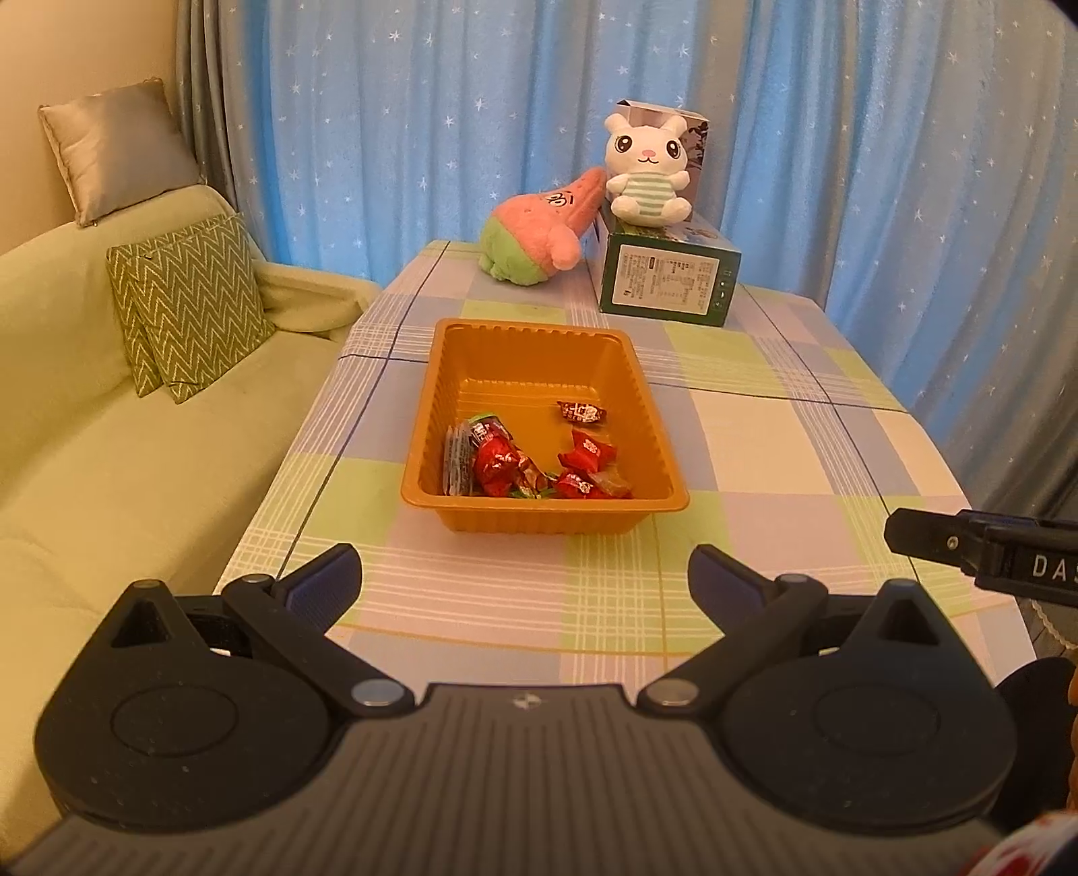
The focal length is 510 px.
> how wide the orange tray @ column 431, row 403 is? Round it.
21 cm.
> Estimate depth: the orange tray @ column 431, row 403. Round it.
43 cm.
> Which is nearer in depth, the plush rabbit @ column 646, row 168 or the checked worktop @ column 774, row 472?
The checked worktop.
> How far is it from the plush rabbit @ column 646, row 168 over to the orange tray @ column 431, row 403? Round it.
48 cm.
